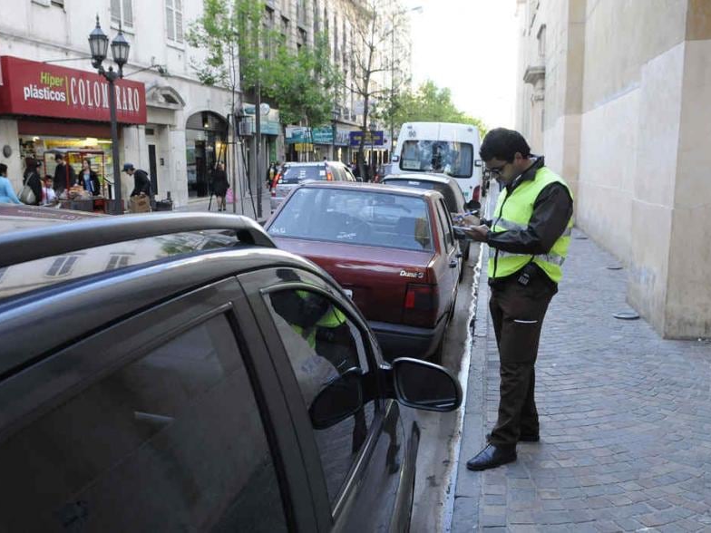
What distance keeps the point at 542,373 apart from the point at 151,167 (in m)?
20.4

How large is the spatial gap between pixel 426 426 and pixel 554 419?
1.01 metres

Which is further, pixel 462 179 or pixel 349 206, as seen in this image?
pixel 462 179

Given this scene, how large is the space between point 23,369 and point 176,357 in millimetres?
372

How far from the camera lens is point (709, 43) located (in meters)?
6.44

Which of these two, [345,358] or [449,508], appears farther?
[449,508]

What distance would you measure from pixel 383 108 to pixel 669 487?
45.0 m

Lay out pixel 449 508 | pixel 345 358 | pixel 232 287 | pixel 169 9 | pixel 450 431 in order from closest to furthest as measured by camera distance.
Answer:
pixel 232 287
pixel 345 358
pixel 449 508
pixel 450 431
pixel 169 9

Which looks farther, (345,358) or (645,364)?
(645,364)

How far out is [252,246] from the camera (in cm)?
175

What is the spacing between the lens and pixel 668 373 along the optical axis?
586 cm

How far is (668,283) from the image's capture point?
6.76 metres

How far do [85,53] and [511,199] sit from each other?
17.4 m

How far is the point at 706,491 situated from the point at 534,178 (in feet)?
6.76

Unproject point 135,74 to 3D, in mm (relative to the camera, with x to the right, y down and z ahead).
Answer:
(-7265, -6342, 21017)

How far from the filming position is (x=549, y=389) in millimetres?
5594

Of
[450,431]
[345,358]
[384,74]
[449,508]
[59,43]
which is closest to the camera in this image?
[345,358]

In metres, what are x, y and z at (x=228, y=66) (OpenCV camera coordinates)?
(-5.26, -8.24, 26.50)

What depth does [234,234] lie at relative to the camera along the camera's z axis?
181cm

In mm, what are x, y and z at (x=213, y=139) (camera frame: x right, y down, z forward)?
(-6395, -5740, 28905)

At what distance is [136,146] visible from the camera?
70.1 ft

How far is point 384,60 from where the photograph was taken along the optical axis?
156ft

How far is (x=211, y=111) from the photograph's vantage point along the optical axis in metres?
27.4
